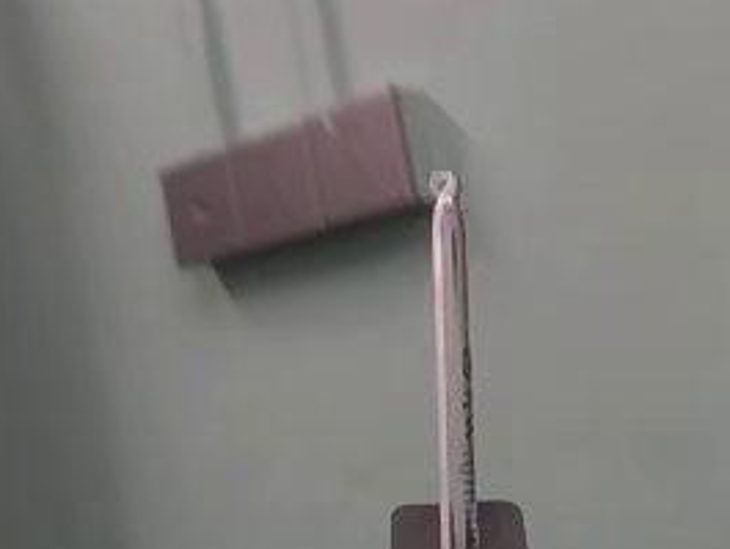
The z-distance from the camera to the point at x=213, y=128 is 94.3cm.
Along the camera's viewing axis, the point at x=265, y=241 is 86.6cm out.
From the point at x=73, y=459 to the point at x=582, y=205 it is 61.7cm.
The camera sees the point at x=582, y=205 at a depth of 73.0cm.
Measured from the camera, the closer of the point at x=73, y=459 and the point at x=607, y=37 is the point at x=607, y=37.
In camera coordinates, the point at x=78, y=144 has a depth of 106.5cm.
